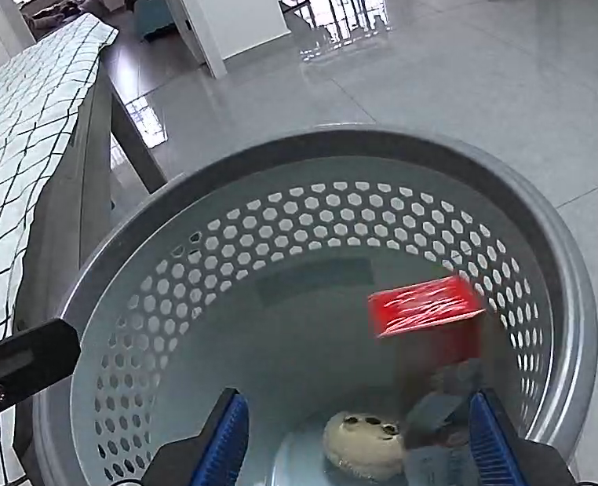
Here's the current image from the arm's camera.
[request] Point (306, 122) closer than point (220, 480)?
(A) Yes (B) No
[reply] (B) No
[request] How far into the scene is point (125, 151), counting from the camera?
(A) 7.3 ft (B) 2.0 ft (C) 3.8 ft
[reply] (C) 3.8 ft
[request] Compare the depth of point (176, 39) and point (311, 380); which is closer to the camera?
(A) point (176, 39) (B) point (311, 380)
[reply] (B) point (311, 380)
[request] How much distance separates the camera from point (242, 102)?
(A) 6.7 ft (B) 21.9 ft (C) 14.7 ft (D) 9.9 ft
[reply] (A) 6.7 ft
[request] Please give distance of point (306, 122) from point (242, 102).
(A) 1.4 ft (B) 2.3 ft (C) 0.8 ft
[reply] (A) 1.4 ft
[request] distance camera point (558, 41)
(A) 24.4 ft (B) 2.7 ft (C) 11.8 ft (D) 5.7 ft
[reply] (D) 5.7 ft
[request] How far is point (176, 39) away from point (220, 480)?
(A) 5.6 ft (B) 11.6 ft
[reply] (B) 11.6 ft
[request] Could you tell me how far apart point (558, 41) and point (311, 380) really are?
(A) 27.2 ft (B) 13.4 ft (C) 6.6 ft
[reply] (C) 6.6 ft
